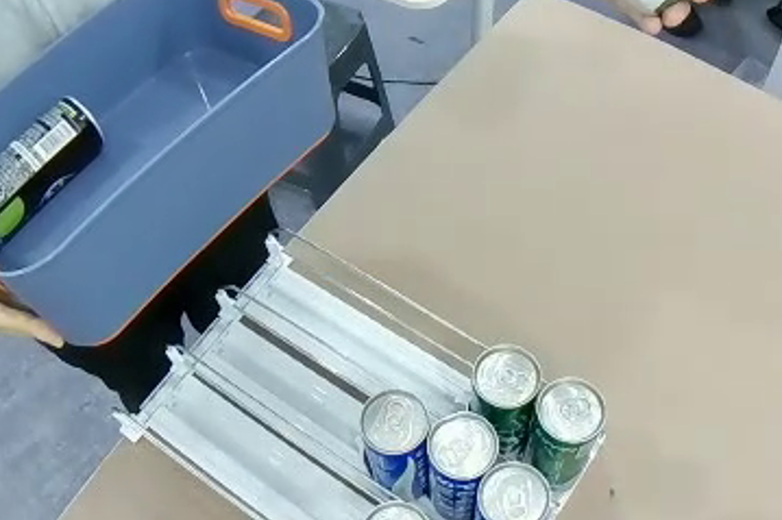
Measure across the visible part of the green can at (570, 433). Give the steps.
Real size ~ 4.9 cm
Edges: (531, 428), (598, 438)
Size in pixels = sqrt((598 - 531)**2 + (438 - 428)**2) = 68 px
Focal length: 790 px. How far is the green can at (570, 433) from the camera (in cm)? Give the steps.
Distance from the camera = focal length * real size / size in pixels = 790 * 4.9 / 68 = 56.9 cm
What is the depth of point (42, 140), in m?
0.502
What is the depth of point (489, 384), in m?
0.580
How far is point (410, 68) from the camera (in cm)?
217.2
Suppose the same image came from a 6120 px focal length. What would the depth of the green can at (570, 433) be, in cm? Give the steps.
Distance from the camera = focal length * real size / size in pixels = 6120 * 4.9 / 68 = 441.0 cm
